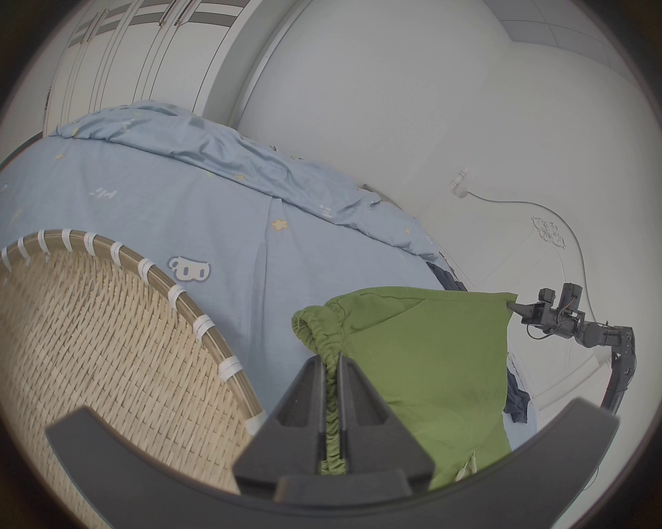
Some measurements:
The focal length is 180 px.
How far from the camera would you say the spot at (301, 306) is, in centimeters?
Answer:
About 22.5 cm
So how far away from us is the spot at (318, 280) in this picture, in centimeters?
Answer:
About 27.7 cm
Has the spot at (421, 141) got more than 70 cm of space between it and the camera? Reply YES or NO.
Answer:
YES
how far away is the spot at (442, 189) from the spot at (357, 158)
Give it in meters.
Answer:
About 0.727 m
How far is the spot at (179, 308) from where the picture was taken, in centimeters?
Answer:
About 7.9 cm
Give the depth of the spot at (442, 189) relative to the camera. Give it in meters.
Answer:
About 1.177 m
